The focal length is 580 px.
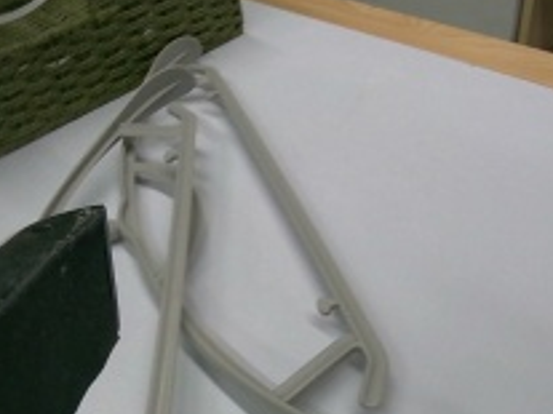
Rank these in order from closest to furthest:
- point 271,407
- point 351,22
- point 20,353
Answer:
point 20,353, point 271,407, point 351,22

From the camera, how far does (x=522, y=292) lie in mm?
299

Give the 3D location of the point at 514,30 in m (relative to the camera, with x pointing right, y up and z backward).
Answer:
(0.632, 0.468, -1.481)

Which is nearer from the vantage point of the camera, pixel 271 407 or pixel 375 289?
pixel 271 407

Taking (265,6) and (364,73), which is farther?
(265,6)

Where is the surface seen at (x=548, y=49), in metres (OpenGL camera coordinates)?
(0.806, 0.466, -1.642)

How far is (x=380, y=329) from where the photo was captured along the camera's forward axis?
29.3 cm

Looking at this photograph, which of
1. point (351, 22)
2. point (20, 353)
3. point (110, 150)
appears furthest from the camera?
point (351, 22)

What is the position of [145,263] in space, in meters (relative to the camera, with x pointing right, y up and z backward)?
(-0.074, -0.032, -0.339)

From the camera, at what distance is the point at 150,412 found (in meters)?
0.274

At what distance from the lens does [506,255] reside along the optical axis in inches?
12.58

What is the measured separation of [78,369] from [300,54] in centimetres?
47.2

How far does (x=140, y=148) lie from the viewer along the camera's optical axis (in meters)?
0.439

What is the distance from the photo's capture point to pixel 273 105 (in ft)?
1.527

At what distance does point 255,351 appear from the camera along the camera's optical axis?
0.965ft

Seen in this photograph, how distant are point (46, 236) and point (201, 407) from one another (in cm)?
20.9

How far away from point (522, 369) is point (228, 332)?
0.477 ft

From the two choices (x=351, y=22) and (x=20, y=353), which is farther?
(x=351, y=22)

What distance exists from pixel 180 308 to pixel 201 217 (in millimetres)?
78

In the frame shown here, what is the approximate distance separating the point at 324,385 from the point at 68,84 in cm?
31.8

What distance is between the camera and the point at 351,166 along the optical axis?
39.6 cm

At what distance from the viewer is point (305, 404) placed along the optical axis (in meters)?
0.268

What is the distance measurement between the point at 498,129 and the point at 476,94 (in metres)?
0.049
